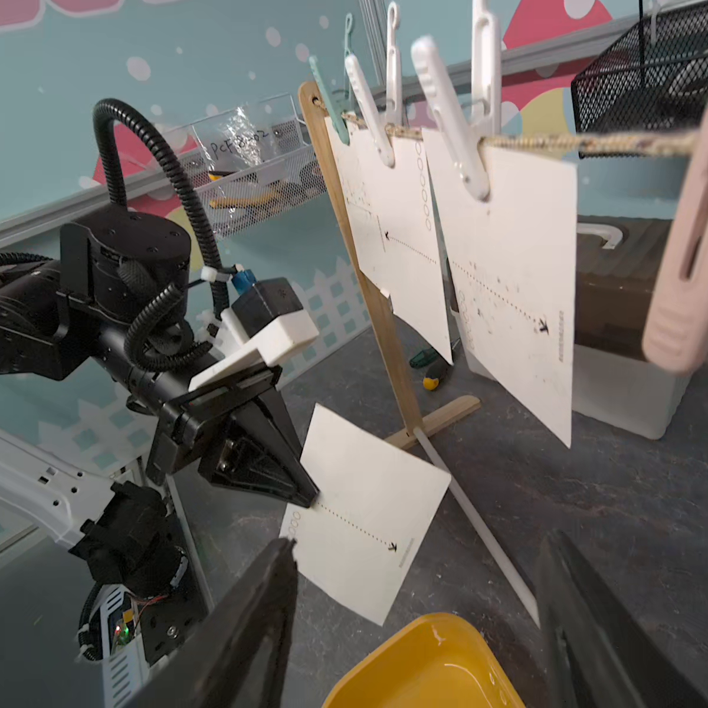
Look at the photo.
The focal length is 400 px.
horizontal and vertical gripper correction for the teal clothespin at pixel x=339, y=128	left: 6cm, up: 9cm
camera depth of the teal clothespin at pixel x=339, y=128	31cm
